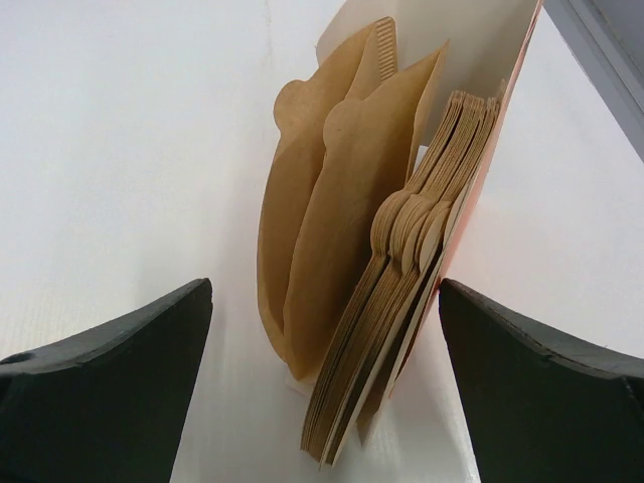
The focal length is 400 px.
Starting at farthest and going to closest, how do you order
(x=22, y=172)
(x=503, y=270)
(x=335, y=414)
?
(x=22, y=172)
(x=503, y=270)
(x=335, y=414)

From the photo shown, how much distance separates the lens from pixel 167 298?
121 mm

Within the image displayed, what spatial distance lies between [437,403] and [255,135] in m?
0.193

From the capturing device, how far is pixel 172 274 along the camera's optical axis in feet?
0.714

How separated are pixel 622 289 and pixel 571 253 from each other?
2.9cm

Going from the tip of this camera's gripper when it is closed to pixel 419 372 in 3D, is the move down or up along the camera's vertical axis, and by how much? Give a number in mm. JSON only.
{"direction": "down", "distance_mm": 45}

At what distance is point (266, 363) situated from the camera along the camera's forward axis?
19.2 cm

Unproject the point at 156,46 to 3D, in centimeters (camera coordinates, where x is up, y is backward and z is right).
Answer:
(15.7, -31.0, -13.5)

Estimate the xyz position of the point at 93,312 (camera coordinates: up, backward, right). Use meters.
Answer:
(-0.037, -0.210, -0.126)

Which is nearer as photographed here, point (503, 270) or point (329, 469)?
point (329, 469)

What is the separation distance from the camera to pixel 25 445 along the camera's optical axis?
2.39 inches

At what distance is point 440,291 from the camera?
0.150m

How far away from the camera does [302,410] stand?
0.182 metres

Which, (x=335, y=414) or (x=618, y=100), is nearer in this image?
(x=335, y=414)

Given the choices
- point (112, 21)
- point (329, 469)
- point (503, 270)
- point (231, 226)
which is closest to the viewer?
point (329, 469)

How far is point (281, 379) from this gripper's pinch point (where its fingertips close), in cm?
6.5

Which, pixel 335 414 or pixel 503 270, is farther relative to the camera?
pixel 503 270

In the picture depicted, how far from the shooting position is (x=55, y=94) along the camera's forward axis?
292mm

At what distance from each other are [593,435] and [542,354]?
0.058 ft

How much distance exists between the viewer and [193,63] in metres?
0.297

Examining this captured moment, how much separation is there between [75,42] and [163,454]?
0.347m

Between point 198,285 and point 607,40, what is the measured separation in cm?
35.7

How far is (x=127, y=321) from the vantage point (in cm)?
10.0

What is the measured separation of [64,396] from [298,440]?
0.129 metres

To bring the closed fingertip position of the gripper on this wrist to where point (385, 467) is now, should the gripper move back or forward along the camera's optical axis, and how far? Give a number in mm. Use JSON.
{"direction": "forward", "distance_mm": 20}

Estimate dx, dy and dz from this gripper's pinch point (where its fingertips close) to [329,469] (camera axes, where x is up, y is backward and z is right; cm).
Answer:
(-8.1, -2.1, 0.3)

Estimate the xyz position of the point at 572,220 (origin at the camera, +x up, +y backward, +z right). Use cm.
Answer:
(1.3, -21.9, 13.8)
